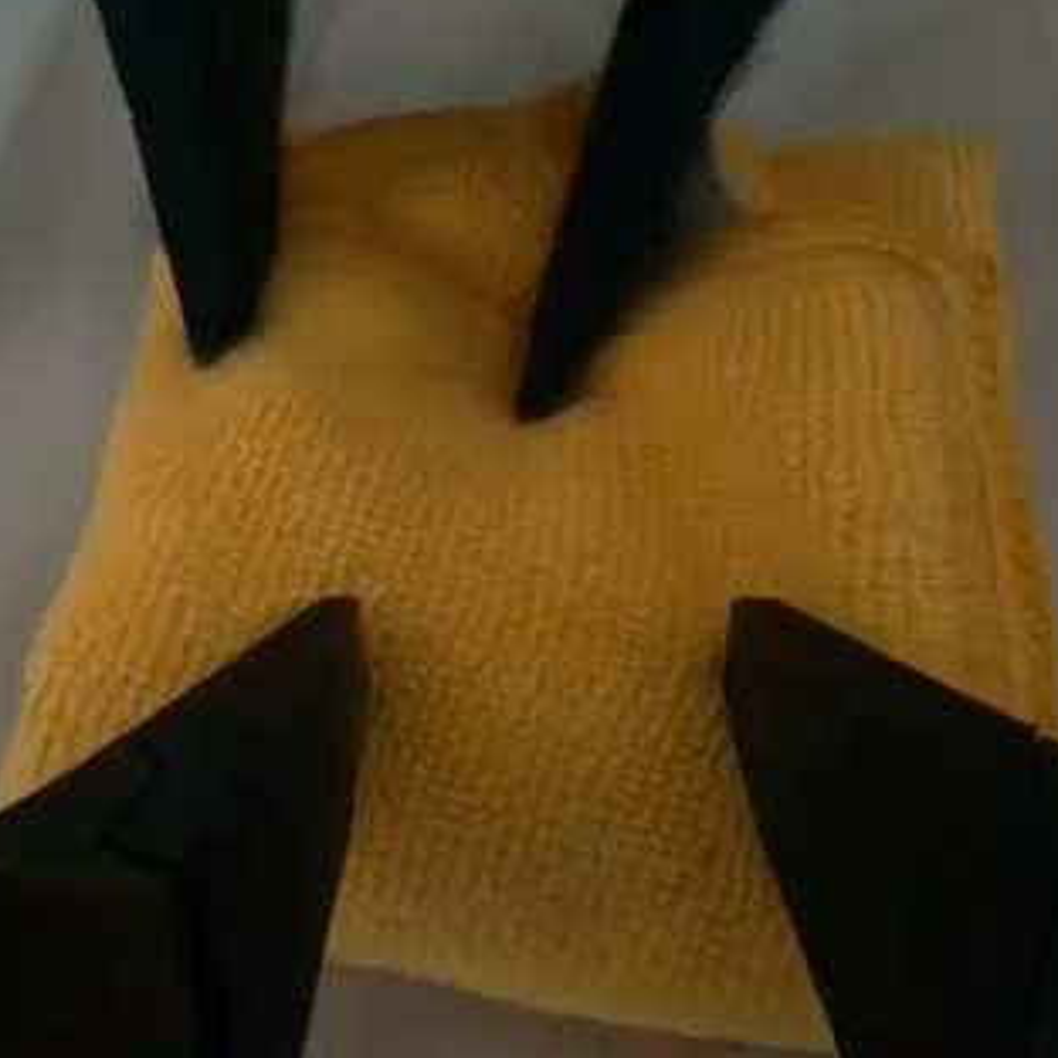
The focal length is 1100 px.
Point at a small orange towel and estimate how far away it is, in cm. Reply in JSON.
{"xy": [781, 456], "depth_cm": 11.7}
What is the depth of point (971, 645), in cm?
10.3
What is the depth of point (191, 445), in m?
0.127
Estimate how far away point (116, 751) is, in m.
0.072
